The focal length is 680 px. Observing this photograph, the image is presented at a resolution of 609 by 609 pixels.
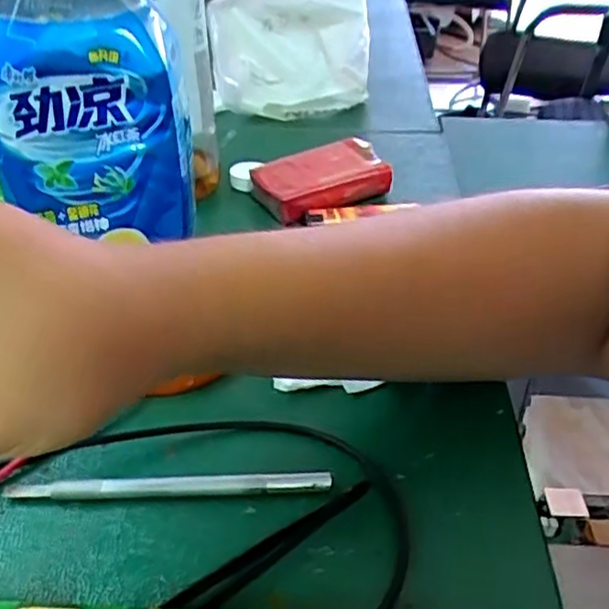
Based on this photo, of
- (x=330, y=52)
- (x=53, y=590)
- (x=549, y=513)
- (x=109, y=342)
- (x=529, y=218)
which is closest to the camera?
(x=109, y=342)

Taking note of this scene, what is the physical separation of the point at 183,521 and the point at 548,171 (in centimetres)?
53.8

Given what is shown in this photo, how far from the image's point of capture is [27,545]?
0.850 ft

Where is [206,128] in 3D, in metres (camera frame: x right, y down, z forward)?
(-0.068, -0.122, 0.474)

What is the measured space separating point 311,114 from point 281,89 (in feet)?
0.12

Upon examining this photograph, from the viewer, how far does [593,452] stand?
1.26m

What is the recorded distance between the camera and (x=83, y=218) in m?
0.36

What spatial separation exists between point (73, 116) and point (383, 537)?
0.797ft

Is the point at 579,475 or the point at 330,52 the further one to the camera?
the point at 579,475

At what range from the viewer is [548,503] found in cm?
96.3

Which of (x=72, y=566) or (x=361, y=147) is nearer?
(x=72, y=566)

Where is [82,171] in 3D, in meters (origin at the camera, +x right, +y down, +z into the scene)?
(-0.114, -0.068, 0.349)

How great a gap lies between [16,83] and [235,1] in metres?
0.34

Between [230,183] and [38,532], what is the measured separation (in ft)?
1.01

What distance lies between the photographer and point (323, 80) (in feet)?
2.08

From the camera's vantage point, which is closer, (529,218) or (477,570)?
(477,570)

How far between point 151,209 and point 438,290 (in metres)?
0.17

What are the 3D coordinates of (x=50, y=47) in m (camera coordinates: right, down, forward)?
(-0.118, -0.119, 0.315)

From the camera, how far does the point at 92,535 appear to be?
0.863 ft

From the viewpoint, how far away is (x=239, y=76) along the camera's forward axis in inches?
23.62

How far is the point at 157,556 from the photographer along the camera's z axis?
257 millimetres

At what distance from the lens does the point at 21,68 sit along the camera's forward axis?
1.029ft

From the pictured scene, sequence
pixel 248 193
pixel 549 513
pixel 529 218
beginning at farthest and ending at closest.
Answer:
pixel 549 513, pixel 248 193, pixel 529 218
